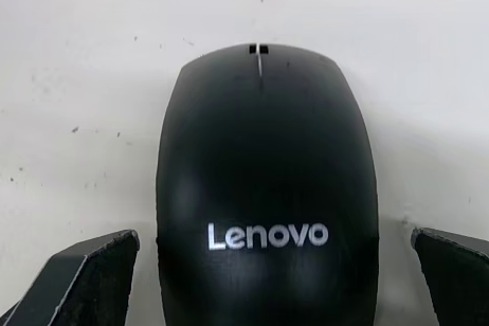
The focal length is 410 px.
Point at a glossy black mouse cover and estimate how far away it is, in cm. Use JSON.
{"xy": [269, 209], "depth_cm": 8.8}
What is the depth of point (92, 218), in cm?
11.9
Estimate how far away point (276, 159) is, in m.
0.093
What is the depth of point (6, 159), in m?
0.134
